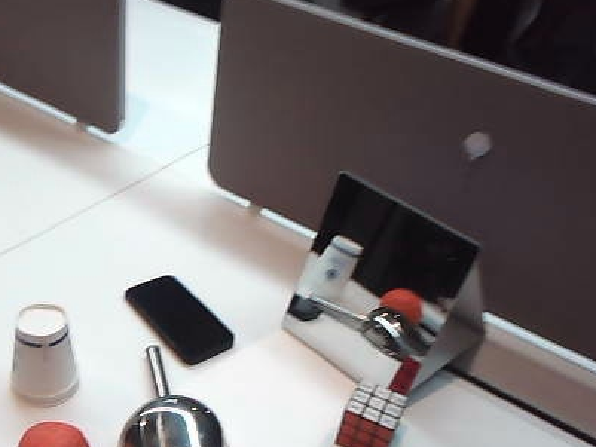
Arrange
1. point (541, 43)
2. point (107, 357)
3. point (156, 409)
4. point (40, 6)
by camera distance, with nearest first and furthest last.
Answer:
point (156, 409) → point (107, 357) → point (40, 6) → point (541, 43)

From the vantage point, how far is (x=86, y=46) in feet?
3.82

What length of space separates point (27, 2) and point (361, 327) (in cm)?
82.5

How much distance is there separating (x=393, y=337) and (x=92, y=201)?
0.55 meters

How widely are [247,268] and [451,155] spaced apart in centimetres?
33.2

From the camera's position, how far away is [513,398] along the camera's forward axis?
87.8cm

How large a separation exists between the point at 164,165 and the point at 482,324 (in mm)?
619

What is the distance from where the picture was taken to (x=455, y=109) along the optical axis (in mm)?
887

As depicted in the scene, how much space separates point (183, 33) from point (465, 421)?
1321 mm

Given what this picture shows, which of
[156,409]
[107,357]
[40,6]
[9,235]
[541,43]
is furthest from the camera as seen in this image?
[541,43]

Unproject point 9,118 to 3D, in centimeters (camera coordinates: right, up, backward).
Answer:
(-54.7, 20.0, -127.3)

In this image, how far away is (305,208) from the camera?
3.500 ft

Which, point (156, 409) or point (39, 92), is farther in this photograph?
point (39, 92)

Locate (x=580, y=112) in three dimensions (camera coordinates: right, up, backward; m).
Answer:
(0.323, 0.127, -0.816)

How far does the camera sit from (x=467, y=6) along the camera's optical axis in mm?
3894

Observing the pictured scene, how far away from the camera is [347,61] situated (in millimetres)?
932

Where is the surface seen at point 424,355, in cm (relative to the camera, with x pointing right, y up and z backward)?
(15.0, -15.8, -80.7)

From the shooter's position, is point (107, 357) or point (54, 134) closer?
point (107, 357)

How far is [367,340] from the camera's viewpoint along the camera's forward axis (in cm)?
85.0

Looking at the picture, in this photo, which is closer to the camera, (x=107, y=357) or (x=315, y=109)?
(x=107, y=357)

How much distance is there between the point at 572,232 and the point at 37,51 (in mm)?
944

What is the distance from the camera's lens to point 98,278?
36.66 inches

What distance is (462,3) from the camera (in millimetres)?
3857
